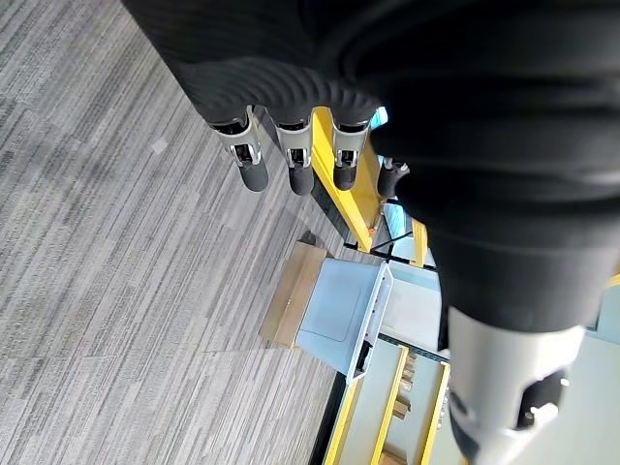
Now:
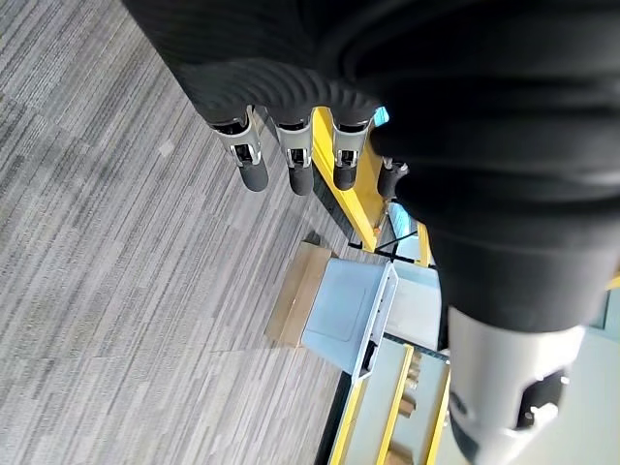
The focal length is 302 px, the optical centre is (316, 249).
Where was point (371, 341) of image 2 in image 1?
[366, 341]
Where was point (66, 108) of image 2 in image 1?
[57, 104]
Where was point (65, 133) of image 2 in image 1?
[56, 129]
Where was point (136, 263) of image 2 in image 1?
[127, 261]
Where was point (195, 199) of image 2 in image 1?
[189, 197]
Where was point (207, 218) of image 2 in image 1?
[201, 217]
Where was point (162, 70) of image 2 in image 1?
[155, 66]
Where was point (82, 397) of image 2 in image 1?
[72, 397]
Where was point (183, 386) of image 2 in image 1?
[176, 386]
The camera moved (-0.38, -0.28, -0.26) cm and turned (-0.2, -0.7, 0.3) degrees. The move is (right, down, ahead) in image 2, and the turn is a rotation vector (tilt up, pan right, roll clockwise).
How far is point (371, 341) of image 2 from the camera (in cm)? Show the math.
Match in image 1: (366, 341)
Lens distortion: small
With the camera's turn undone = (366, 341) rotated by (0.2, 0.7, -0.3) degrees = (370, 340)
Shift in x = 370 − 371 = -1 px, too small to triangulate
Depth ≈ 103.0 cm
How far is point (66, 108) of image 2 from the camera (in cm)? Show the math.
Match in image 1: (57, 104)
Lens distortion: small
With the camera's turn undone = (57, 104) rotated by (0.2, 0.7, -0.3) degrees = (62, 106)
Shift in x = 62 − 66 = -4 px, too small to triangulate
Depth ≈ 45.6 cm
